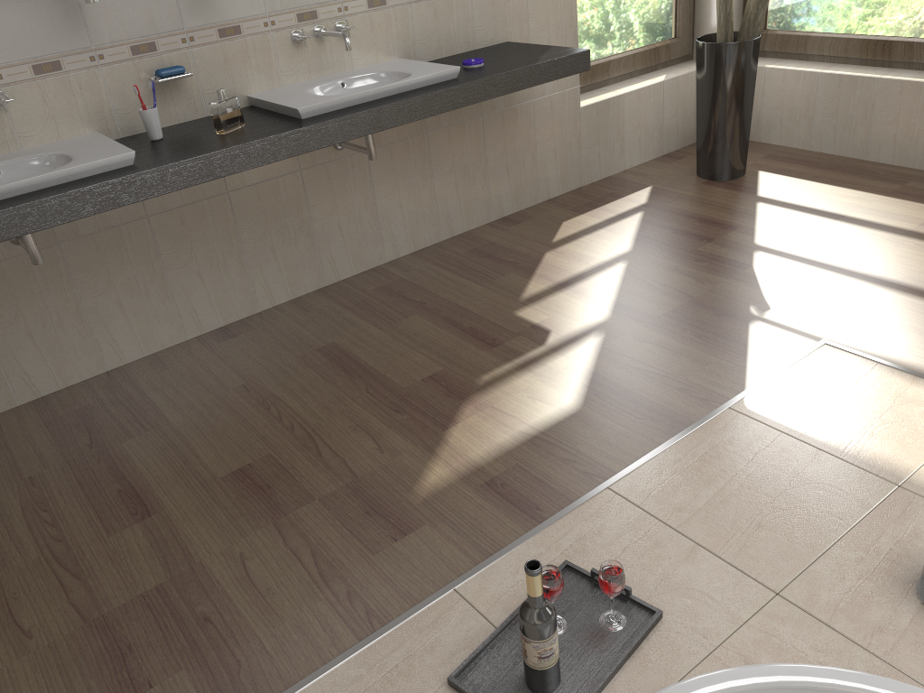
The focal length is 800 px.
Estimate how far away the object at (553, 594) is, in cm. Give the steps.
Opposite edges: (552, 564), (559, 635)
Real span ~ 14.6 cm
Span in the image = sqrt((559 - 552)**2 + (635 - 564)**2) = 71 px
Depth = focal length * real span / span in the image = 800 * 14.6 / 71 = 164.5 cm
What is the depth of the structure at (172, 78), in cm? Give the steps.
Opposite edges: (150, 80), (193, 75)
Real span ~ 14.2 cm
Span in the image = sqrt((193 - 150)**2 + (80 - 75)**2) = 43 px
Depth = focal length * real span / span in the image = 800 * 14.2 / 43 = 264.2 cm
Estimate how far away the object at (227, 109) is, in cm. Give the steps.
Opposite edges: (220, 89), (231, 131)
Real span ~ 14.1 cm
Span in the image = sqrt((231 - 220)**2 + (131 - 89)**2) = 43 px
Depth = focal length * real span / span in the image = 800 * 14.1 / 43 = 262.3 cm
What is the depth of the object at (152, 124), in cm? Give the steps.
Opposite edges: (147, 109), (154, 141)
Real span ~ 10.5 cm
Span in the image = sqrt((154 - 147)**2 + (141 - 109)**2) = 33 px
Depth = focal length * real span / span in the image = 800 * 10.5 / 33 = 254.5 cm
